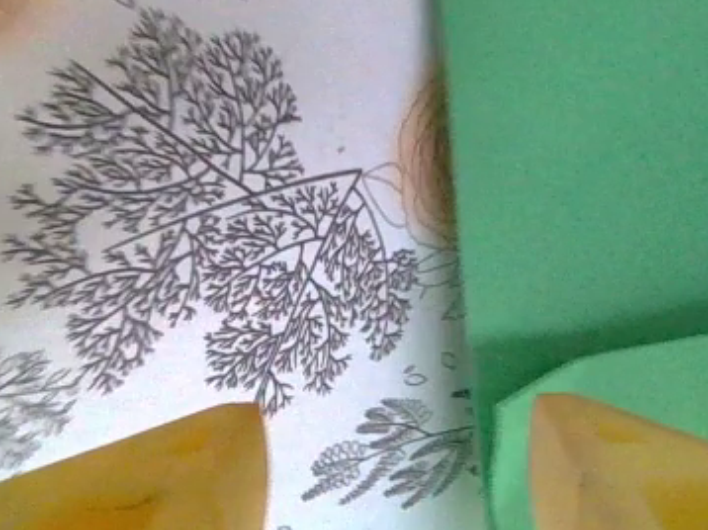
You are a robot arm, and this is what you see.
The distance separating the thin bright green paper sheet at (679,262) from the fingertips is 0.087 m.
